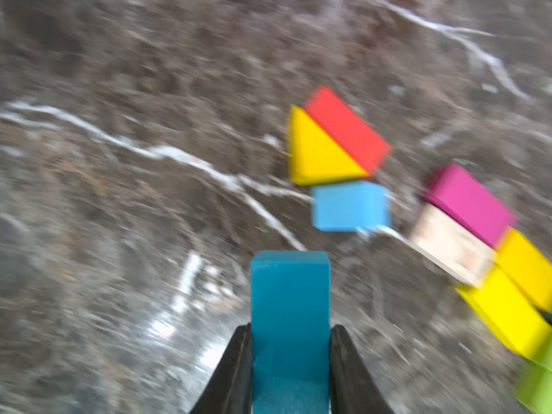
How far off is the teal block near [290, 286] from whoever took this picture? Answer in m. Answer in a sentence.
Measured from the camera, the teal block near [290, 286] is 0.082 meters away.
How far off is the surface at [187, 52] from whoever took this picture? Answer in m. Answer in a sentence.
Measured from the camera, the surface at [187, 52] is 0.165 meters away.
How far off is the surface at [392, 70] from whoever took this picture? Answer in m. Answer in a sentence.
Measured from the camera, the surface at [392, 70] is 0.176 meters away.
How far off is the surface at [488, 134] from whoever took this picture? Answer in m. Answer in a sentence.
Measured from the camera, the surface at [488, 134] is 0.181 meters away.
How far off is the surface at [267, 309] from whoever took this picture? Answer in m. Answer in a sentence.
Measured from the camera, the surface at [267, 309] is 0.083 meters away.
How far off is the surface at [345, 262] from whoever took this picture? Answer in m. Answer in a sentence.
Measured from the camera, the surface at [345, 262] is 0.167 meters away.
